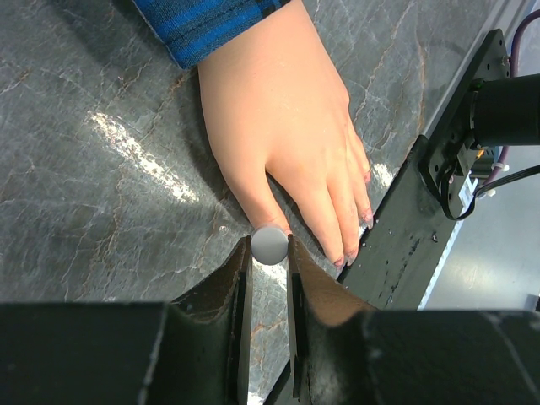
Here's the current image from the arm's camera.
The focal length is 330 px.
Let me know the depth of the round white brush cap located at (270, 245). Answer in m.
0.14

I need to know which of pixel (482, 54) and pixel (518, 334) is farther from the camera.
pixel (482, 54)

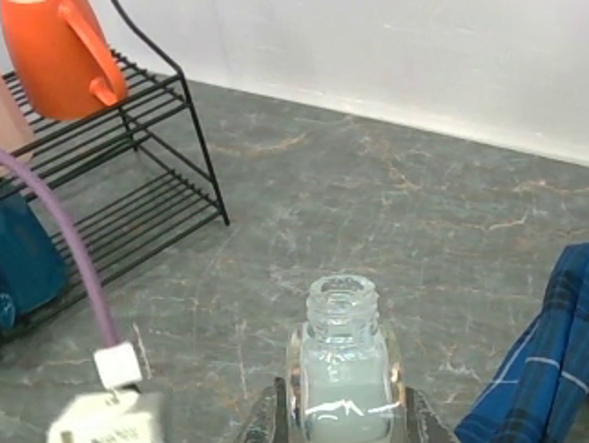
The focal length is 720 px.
Let me know the depth of pixel (248, 350). Answer in m.
0.60

I need to know which of pixel (310, 385) and pixel (42, 318) is farther from the camera.
pixel (42, 318)

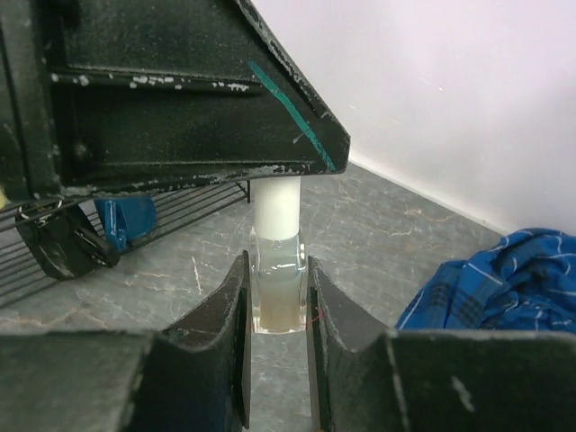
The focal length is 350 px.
Let me know the depth of pixel (196, 27). Answer in m.
0.08

I need to know which of pixel (356, 80) and pixel (325, 143) is farther from the camera.
pixel (356, 80)

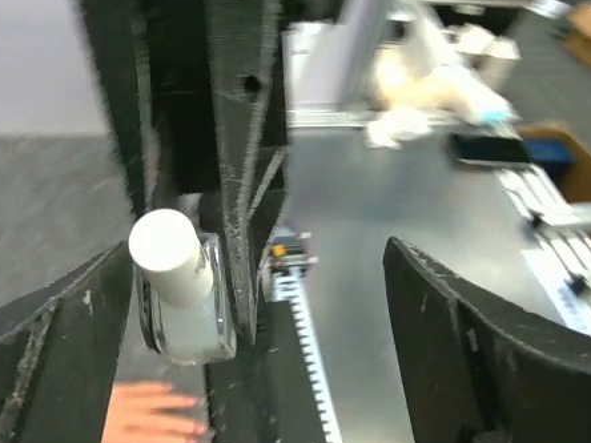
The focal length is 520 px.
Let me know the depth of the white cap located at (164, 242). Answer in m.
0.12

I need to know which of pixel (415, 141) and pixel (589, 75) is farther from the camera.
pixel (589, 75)

